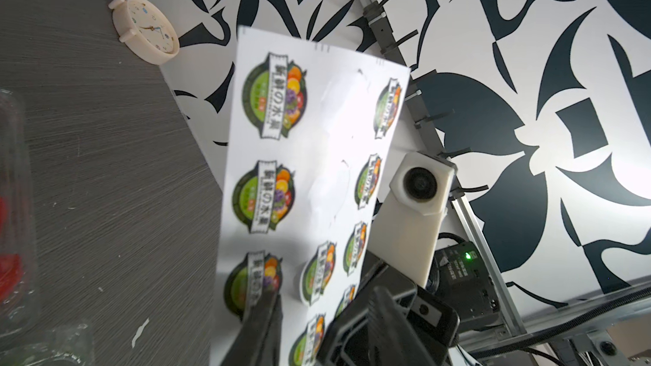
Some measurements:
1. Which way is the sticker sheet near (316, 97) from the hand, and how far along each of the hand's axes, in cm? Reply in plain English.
The sticker sheet near (316, 97) is 0.1 centimetres left, 6.2 centimetres up and 1.5 centimetres forward.
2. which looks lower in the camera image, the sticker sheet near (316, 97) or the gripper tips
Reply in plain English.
In the camera image, the gripper tips appear lower than the sticker sheet near (316, 97).
